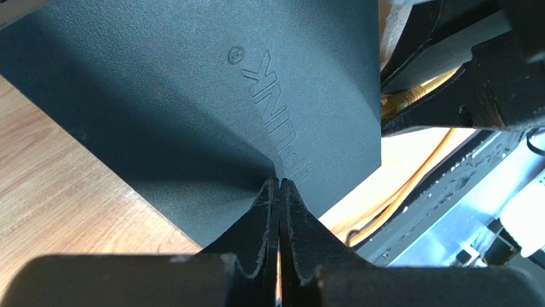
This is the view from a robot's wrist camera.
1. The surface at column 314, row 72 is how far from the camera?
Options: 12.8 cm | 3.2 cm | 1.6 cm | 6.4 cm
12.8 cm
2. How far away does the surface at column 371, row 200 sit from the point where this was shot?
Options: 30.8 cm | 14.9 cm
30.8 cm
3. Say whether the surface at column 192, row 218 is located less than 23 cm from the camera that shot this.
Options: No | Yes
Yes
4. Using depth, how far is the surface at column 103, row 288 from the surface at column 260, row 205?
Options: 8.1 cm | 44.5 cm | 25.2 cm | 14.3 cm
8.1 cm
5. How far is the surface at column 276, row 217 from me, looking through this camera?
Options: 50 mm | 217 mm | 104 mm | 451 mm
104 mm
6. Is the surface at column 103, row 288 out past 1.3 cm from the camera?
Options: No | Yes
Yes
